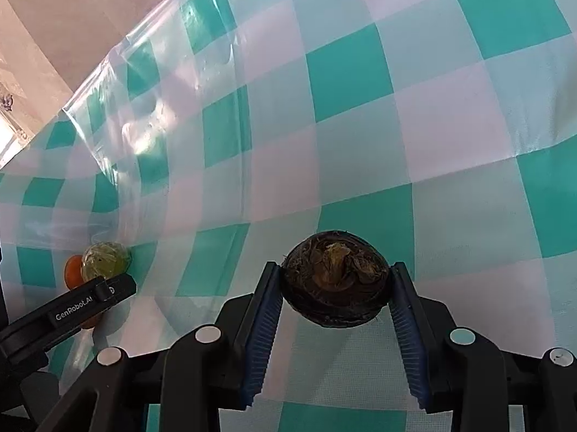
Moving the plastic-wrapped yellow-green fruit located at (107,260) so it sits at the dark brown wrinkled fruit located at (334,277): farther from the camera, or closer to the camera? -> closer
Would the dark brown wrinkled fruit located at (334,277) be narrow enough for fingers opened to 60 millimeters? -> yes
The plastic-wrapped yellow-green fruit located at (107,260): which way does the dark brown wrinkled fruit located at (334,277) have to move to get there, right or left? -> left
